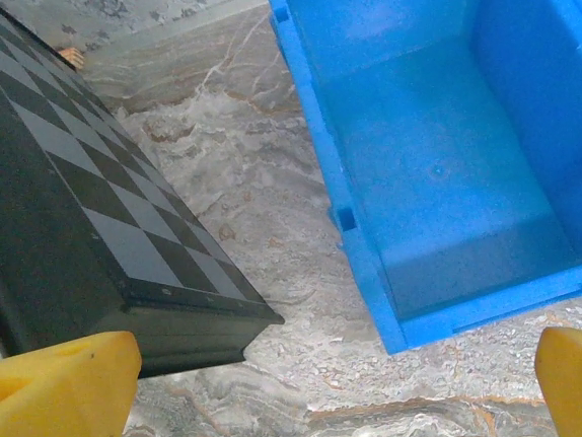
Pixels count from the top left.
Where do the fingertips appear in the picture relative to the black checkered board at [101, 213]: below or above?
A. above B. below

B.

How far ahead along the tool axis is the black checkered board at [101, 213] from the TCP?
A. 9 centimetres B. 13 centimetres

A.

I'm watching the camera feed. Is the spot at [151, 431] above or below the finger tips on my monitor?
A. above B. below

B.

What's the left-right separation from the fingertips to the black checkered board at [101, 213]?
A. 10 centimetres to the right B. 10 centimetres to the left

B.

